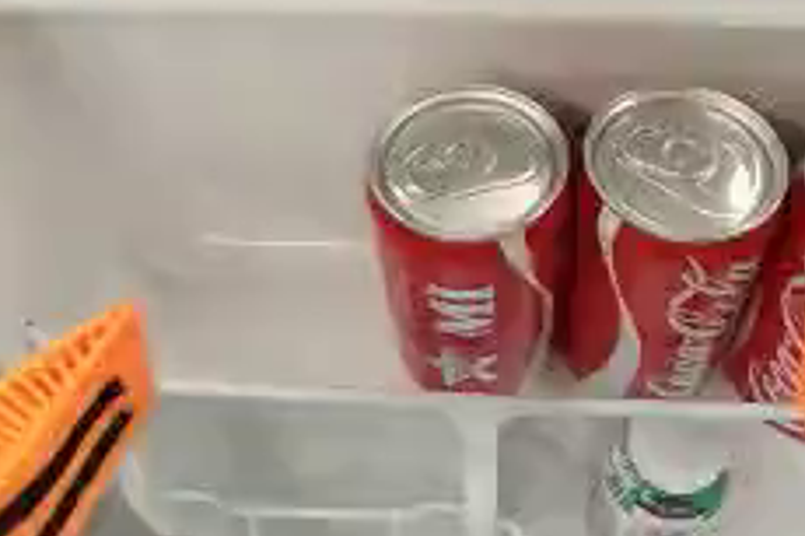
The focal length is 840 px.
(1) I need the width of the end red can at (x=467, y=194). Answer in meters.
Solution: approx. 0.050 m
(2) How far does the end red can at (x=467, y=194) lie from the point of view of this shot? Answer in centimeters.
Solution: approx. 21.8 cm
